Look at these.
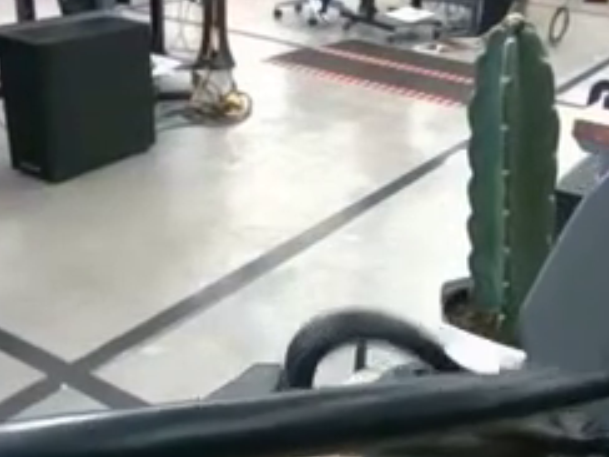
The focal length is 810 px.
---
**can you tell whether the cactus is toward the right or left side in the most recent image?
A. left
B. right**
B

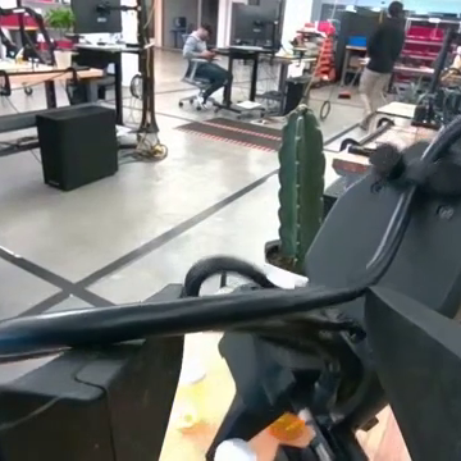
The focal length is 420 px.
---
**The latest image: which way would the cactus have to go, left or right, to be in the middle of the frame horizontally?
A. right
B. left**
B

